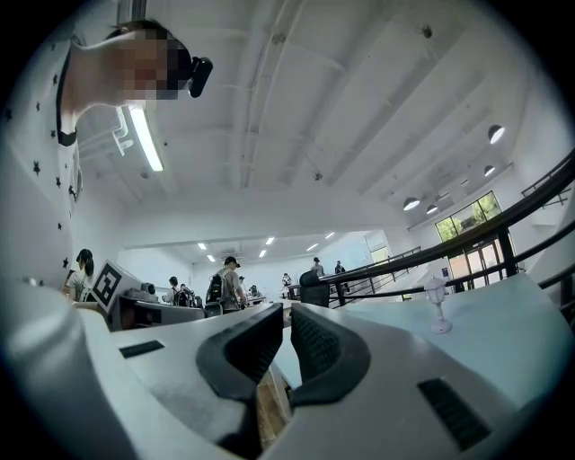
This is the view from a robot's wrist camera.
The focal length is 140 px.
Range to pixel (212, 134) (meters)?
About 1.773 meters from the camera.
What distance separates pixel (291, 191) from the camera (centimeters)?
It's 353.0 centimeters away.
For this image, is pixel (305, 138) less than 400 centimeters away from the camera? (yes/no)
yes
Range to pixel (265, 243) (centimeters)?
About 514.7 centimeters from the camera.
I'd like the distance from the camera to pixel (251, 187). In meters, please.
About 3.155 meters.
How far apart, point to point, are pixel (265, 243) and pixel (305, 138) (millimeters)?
Best guess: 3775 millimeters.
